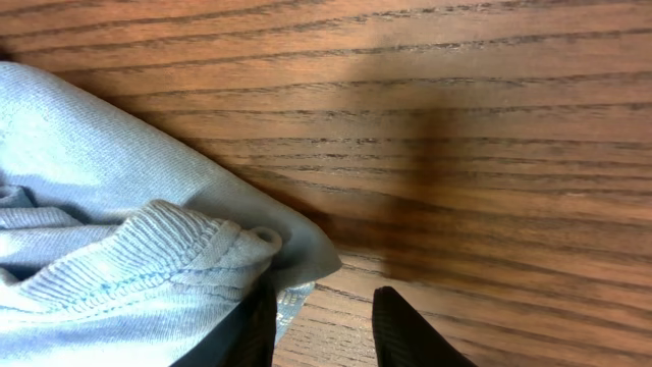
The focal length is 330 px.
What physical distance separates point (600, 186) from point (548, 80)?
0.106ft

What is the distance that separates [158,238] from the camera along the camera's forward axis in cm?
8.2

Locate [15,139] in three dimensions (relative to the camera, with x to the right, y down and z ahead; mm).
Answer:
(-97, -14, 103)

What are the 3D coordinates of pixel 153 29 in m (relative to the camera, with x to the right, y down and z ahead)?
(-0.055, -0.050, 0.107)

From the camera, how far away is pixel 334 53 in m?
0.097

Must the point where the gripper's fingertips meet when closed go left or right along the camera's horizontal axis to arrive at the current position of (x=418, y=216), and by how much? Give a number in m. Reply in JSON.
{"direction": "right", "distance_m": 0.029}

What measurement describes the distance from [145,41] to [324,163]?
7.2cm

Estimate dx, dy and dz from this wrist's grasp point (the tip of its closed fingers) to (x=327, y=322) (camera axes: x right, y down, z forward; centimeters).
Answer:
(0.2, 1.4, 2.1)

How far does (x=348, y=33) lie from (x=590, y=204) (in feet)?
0.271

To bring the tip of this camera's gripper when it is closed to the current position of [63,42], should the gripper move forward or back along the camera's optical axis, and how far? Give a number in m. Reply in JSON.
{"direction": "forward", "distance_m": 0.020}

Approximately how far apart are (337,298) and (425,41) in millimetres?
85

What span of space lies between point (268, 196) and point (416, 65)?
0.197ft

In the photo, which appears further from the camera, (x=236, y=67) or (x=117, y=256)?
(x=236, y=67)

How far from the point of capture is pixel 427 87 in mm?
93

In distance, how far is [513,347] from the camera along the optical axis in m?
0.103

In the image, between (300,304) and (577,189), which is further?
(300,304)

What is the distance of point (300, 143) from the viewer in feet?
0.342

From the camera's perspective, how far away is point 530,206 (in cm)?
9.4

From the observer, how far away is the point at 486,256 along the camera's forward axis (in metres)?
0.099

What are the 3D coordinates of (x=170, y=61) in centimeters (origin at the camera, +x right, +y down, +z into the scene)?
(-5.0, -3.9, 10.8)

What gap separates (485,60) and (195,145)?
9.3 cm

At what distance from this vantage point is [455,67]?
0.091m

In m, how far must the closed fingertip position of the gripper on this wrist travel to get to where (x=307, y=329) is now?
0.030

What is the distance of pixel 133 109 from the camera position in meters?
0.115
